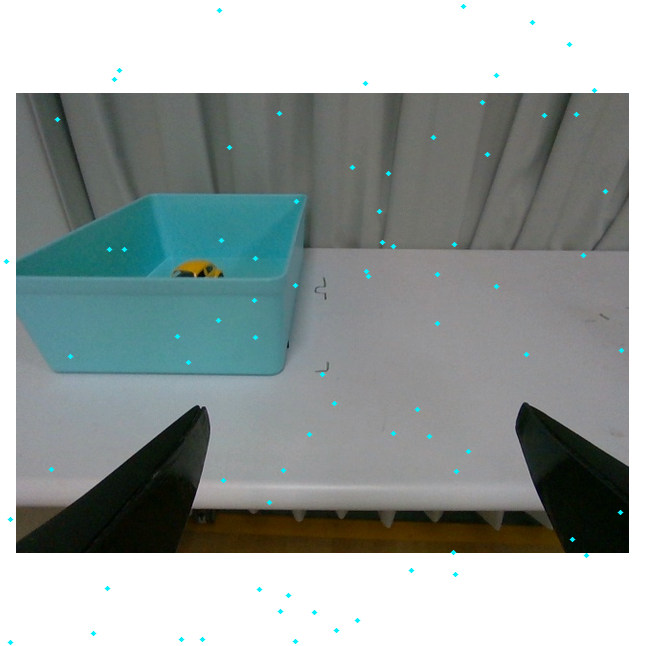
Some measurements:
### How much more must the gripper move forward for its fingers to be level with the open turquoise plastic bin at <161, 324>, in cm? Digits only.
21.6

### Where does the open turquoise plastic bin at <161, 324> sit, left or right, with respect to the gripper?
left

